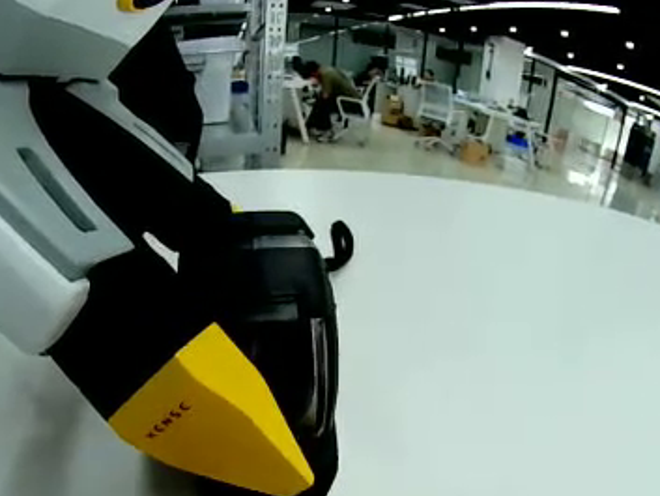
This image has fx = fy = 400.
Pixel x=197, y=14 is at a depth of 1.60 meters.
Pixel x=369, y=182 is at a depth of 0.48 meters.
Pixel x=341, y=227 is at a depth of 0.32 meters.
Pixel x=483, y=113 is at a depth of 4.11 meters.
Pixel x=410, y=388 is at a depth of 0.18 meters.
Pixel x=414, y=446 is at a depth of 0.15 meters.
